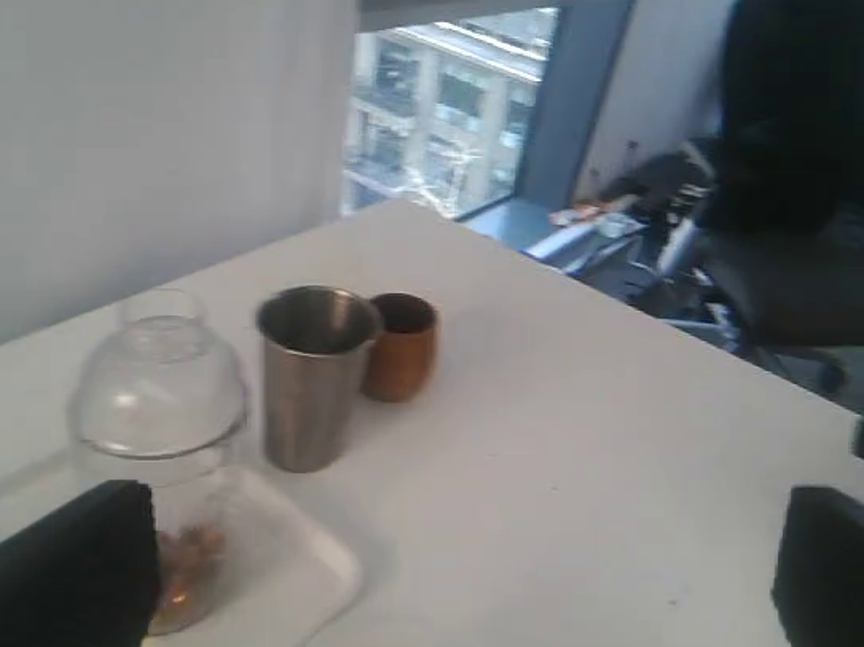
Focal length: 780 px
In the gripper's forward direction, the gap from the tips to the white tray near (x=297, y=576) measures 13.1 inches.
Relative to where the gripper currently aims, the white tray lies 4.3 inches to the left and 10.8 inches down.
